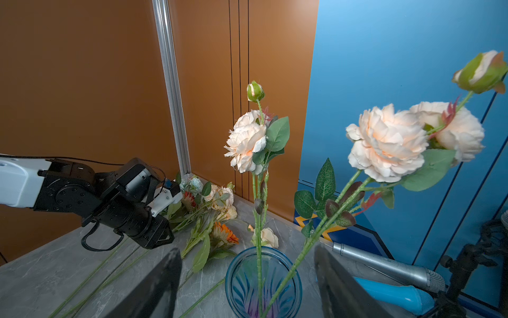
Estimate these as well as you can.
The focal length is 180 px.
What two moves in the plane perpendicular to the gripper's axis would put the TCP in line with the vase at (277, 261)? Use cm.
Move 4.3 centimeters right and 16.6 centimeters down.
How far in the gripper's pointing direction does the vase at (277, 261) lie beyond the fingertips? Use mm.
113 millimeters in the pointing direction.
